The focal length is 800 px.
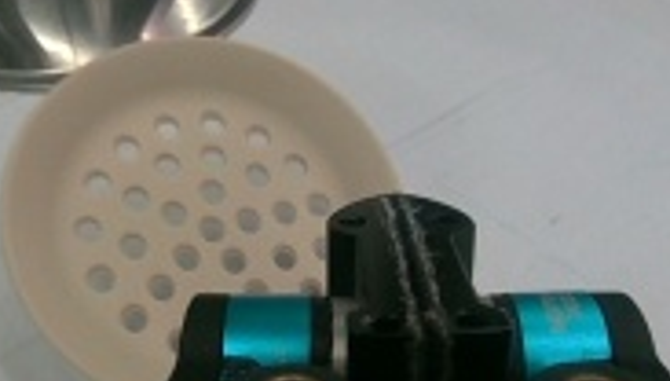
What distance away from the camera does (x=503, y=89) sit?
0.290m

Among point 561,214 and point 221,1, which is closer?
point 561,214

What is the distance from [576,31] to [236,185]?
17.2 cm

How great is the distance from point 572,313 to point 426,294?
0.049ft

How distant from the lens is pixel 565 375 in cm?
7.0

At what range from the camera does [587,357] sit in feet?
0.252

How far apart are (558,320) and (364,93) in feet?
0.718

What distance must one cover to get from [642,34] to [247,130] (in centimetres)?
17.7

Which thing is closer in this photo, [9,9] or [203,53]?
[203,53]

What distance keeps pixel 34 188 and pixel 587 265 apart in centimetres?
14.7

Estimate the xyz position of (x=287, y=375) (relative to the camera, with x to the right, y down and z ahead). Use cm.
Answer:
(-0.4, 1.6, 6.9)

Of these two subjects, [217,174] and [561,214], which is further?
[561,214]

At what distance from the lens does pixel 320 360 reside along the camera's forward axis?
0.077m

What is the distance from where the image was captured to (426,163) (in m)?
0.260

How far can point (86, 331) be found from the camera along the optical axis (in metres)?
0.180

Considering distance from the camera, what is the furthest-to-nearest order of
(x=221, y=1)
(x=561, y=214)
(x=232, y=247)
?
(x=221, y=1)
(x=561, y=214)
(x=232, y=247)

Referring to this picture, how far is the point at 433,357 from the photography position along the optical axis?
0.073 m

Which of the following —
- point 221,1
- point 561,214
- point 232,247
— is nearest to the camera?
point 232,247

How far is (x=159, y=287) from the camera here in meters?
0.196

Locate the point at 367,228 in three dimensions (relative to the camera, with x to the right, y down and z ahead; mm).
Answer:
(4, 5, 92)

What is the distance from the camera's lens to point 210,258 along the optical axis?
202mm

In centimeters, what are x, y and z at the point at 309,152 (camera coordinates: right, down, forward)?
(-0.7, -1.0, 21.9)
